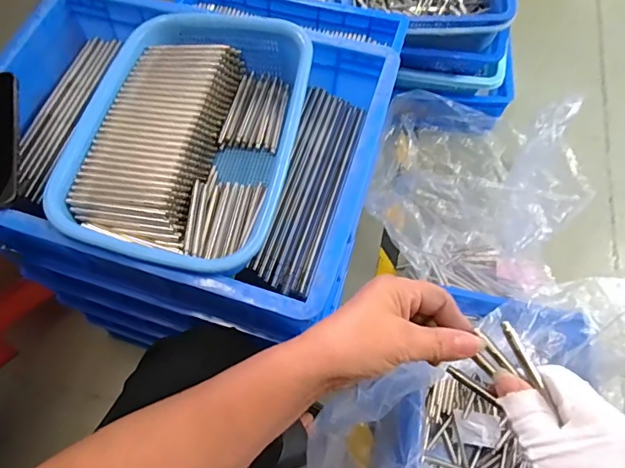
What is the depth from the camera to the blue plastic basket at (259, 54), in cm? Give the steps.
Edge pixels: (207, 12), (141, 261)
Physical span across the line of sight ≈ 26.1 cm
Apparent span = sqrt((207 - 141)^2 + (261 - 12)^2) = 258 px
Focal length ≈ 470 px
Distance = focal length * physical span / apparent span = 470 * 26.1 / 258 = 47.5 cm
